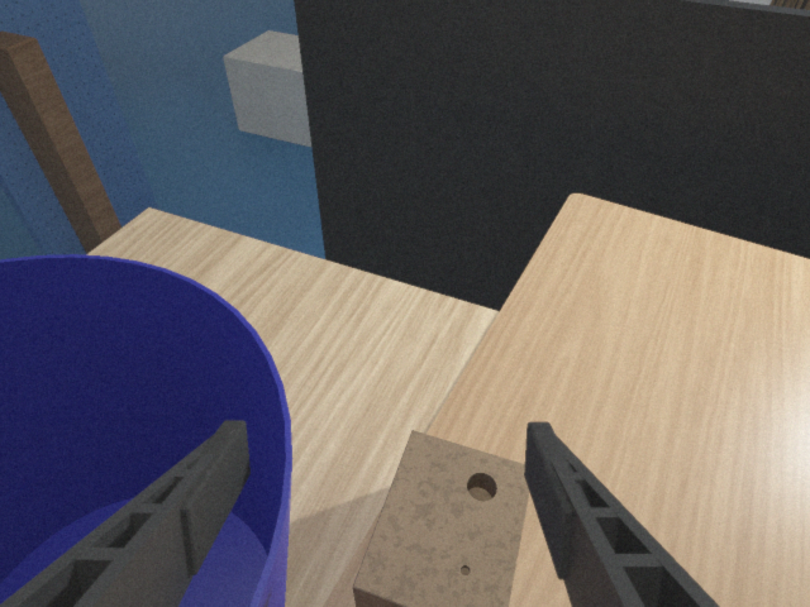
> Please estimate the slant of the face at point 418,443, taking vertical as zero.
Roughly 90 degrees.
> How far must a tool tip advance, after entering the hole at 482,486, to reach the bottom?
Roughly 0.6 inches.
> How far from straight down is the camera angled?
Roughly 45 degrees.
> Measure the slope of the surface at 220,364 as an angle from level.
Roughly 81 degrees.
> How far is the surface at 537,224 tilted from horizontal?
Roughly 90 degrees.
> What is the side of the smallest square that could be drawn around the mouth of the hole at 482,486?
Roughly 0.6 inches.
